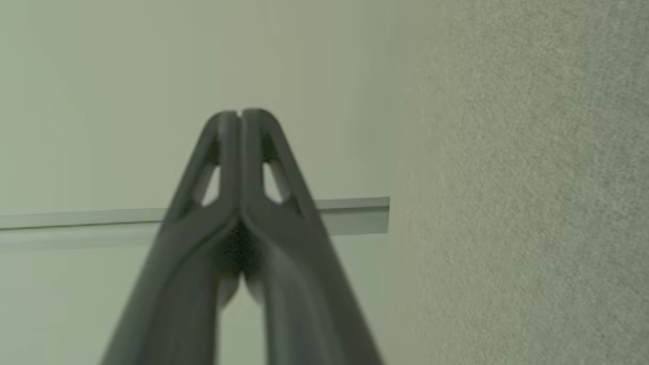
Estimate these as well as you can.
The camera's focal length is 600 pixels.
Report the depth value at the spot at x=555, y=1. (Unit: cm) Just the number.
22.0
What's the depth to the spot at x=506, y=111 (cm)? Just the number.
26.4
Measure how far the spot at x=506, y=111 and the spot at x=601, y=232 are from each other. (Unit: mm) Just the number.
65
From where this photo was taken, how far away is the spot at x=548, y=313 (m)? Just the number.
0.258
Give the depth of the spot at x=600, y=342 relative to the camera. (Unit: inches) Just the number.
9.1
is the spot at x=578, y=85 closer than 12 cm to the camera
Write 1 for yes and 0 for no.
0
